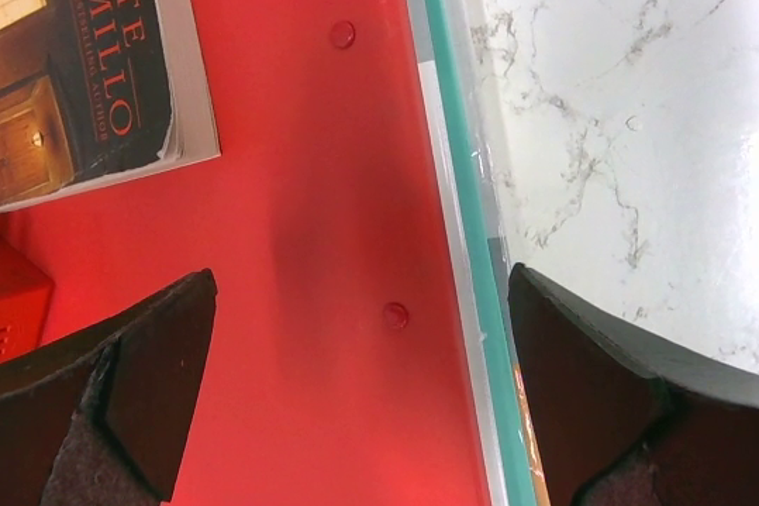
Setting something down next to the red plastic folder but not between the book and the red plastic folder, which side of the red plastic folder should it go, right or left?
right

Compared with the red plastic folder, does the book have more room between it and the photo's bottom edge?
yes

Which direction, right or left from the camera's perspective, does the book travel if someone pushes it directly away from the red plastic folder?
left

